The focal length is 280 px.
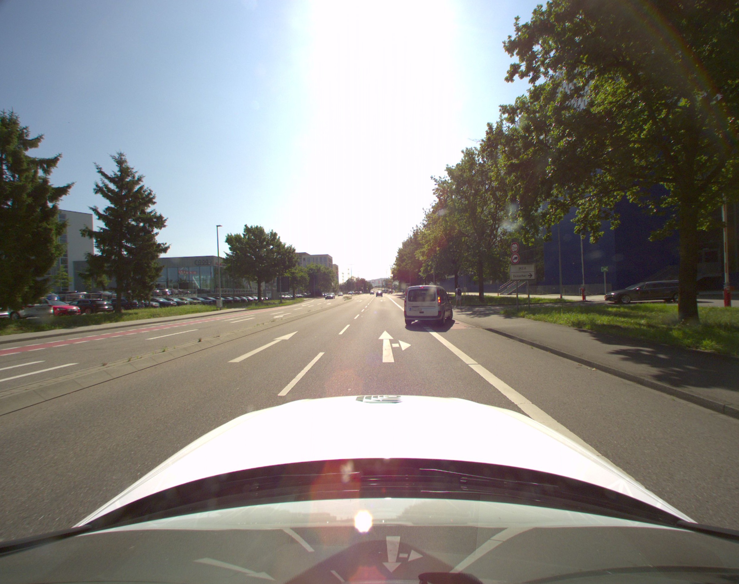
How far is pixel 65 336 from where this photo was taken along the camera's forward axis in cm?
1383

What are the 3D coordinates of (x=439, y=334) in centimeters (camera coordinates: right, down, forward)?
(223, 151, 952)

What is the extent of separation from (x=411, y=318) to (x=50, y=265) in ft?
70.2

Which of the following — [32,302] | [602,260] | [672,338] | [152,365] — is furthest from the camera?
[602,260]

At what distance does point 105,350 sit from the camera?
8.27 m

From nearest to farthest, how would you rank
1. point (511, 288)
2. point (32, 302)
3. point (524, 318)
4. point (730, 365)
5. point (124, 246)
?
point (730, 365)
point (524, 318)
point (32, 302)
point (124, 246)
point (511, 288)

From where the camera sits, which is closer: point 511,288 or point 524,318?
point 524,318

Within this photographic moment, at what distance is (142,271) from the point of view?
75.3 feet

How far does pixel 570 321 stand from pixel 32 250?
2746cm

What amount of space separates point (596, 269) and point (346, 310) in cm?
2887

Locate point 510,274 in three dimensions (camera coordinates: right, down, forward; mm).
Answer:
(7384, -874, 15012)

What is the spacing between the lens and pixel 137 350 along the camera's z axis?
26.4 ft

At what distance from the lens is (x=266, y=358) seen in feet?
21.2

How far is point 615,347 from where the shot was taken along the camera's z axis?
628 centimetres

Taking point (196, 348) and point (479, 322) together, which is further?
point (479, 322)

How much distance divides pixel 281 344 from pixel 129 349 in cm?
455

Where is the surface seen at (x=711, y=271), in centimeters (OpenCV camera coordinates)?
(3105, -168, 2549)

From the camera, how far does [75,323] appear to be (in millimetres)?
17867

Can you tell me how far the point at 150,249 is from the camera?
75.1ft

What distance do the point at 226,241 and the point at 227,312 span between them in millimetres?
23305

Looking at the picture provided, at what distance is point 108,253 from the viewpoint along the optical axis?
21.9 m

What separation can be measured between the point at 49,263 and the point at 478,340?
78.2ft

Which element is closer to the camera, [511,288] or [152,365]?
[152,365]
